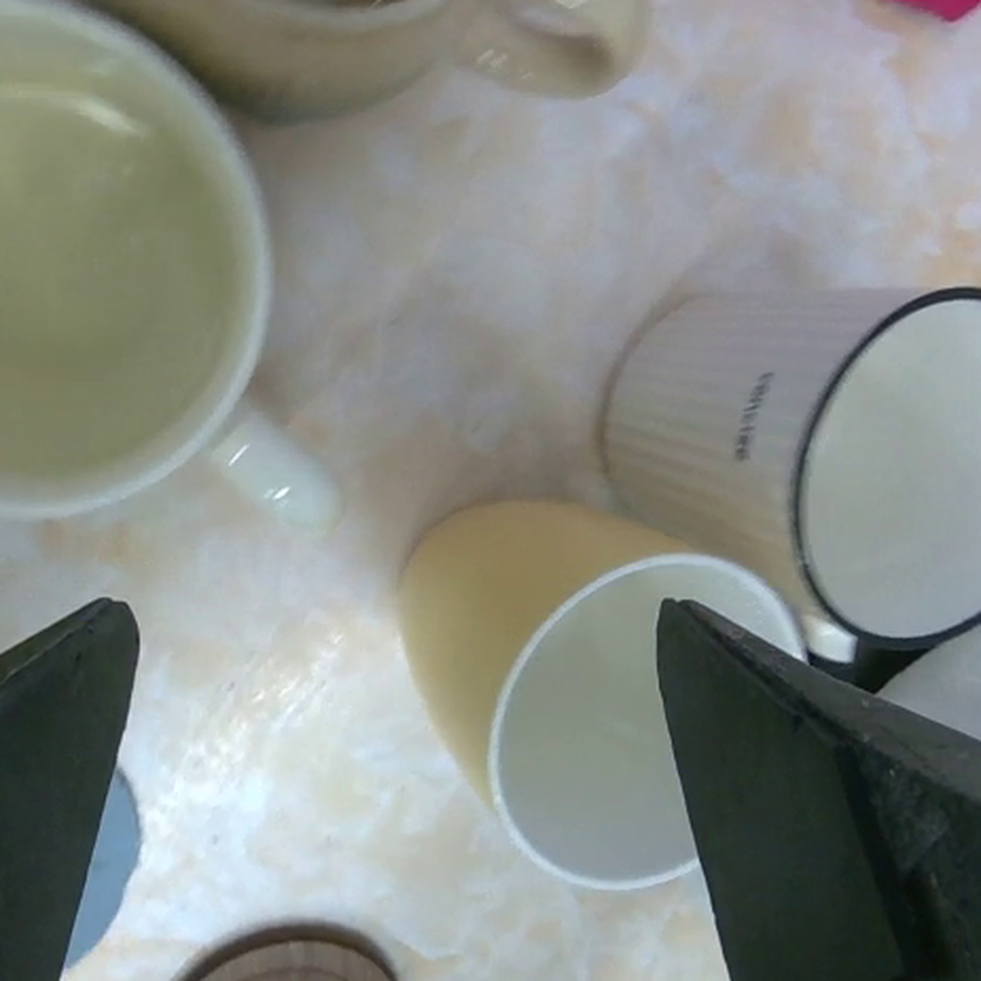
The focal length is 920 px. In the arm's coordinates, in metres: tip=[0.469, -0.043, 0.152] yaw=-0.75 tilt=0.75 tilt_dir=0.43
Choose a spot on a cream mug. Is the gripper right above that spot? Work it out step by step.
Cream mug: pixel (299, 56)
Spot straight below the gripper: (298, 537)
Error right in the picture ≈ -0.002 m
Error up in the picture ≈ 0.098 m
Picture right, in the arm's axes = (cos(yaw), sin(yaw)) = (cos(-0.75), sin(-0.75)) = (0.732, -0.682)
Picture up, in the arm's axes = (-sin(yaw), cos(yaw)) = (0.682, 0.732)
Move = error right × picture right + error up × picture up = -0.002 × (0.732, -0.682) + 0.098 × (0.682, 0.732) = (0.065, 0.073) m
Target = tip + move = (0.469, -0.043) + (0.065, 0.073) = (0.534, 0.030) m
Distance to move = √(0.065² + 0.073²) = 0.098 m
Lined up (within 0.02 m)? 0.098 ≥ 0.02, so no
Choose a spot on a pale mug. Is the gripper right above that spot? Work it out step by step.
Pale mug: pixel (880, 429)
Spot straight below the gripper: (298, 537)
Error right in the picture ≈ 0.193 m
Error up in the picture ≈ 0.016 m
Picture right, in the arm's axes = (cos(yaw), sin(yaw)) = (cos(-0.75), sin(-0.75)) = (0.732, -0.682)
Picture up, in the arm's axes = (-sin(yaw), cos(yaw)) = (0.682, 0.732)
Move = error right × picture right + error up × picture up = 0.193 × (0.732, -0.682) + 0.016 × (0.682, 0.732) = (0.152, -0.120) m
Target = tip + move = (0.469, -0.043) + (0.152, -0.120) = (0.621, -0.163) m
Distance to move = √(0.152² + (-0.120)²) = 0.194 m
Lined up (within 0.02 m)? 0.194 ≥ 0.02, so no
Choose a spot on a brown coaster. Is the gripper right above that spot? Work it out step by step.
Brown coaster: pixel (293, 967)
Spot straight below the gripper: (298, 537)
Error right in the picture ≈ 0.011 m
Error up in the picture ≈ -0.161 m
Picture right, in the arm's axes = (cos(yaw), sin(yaw)) = (cos(-0.75), sin(-0.75)) = (0.732, -0.682)
Picture up, in the arm's axes = (-sin(yaw), cos(yaw)) = (0.682, 0.732)
Move = error right × picture right + error up × picture up = 0.011 × (0.732, -0.682) + (-0.161) × (0.682, 0.732) = (-0.102, -0.125) m
Target = tip + move = (0.469, -0.043) + (-0.102, -0.125) = (0.367, -0.168) m
Distance to move = √((-0.102)² + (-0.125)²) = 0.161 m
Lined up (within 0.02 m)? 0.161 ≥ 0.02, so no
